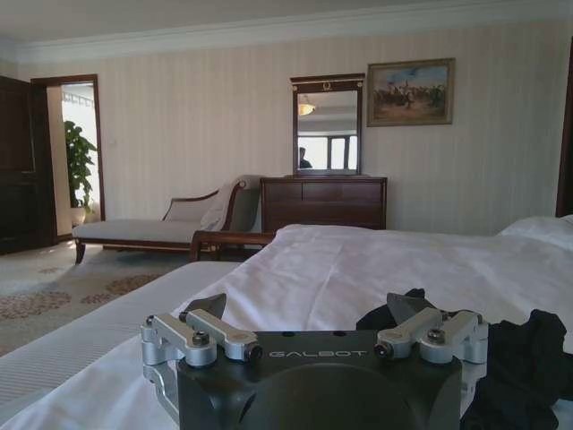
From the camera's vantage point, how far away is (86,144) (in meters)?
4.62

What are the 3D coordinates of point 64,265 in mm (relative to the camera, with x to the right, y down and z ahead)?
(-2194, 450, 3454)

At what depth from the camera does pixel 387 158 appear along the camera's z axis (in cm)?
350.2

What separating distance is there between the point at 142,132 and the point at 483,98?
3559mm

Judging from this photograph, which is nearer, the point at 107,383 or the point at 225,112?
the point at 107,383

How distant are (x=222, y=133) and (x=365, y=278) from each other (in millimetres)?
3274

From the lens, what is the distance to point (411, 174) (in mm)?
3472

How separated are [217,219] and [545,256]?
2.66 m

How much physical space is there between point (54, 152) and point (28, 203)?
0.72 meters

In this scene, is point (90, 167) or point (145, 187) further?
point (90, 167)

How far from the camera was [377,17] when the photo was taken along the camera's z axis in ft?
11.05

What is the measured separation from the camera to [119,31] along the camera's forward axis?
12.527 ft

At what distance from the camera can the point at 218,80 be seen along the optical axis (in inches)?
148.43

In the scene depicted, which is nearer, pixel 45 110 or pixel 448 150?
pixel 448 150

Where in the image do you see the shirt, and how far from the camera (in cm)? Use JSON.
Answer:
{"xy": [524, 367], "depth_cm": 41.5}

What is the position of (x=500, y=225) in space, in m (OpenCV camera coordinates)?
(2.031, 0.051, 3.343)

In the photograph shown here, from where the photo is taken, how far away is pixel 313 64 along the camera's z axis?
3.55 metres

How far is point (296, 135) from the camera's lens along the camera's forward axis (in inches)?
141.88
